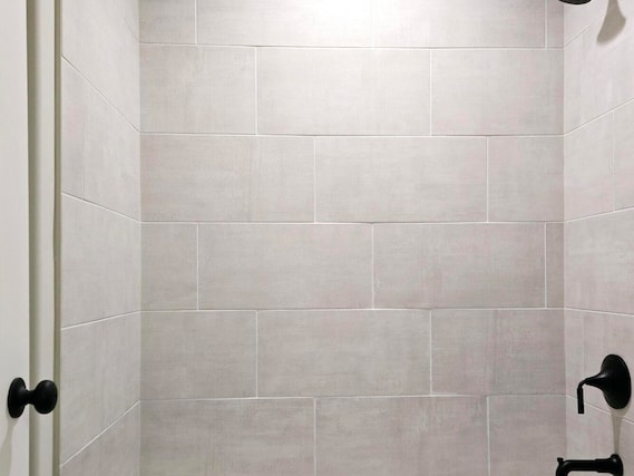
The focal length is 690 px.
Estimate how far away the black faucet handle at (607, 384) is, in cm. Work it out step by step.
Edge pixels: (612, 354), (612, 410)
Real span ~ 16.5 cm
Apparent span = 410 - 354 = 56 px
Distance = focal length * real span / apparent span = 690 * 16.5 / 56 = 203.3 cm
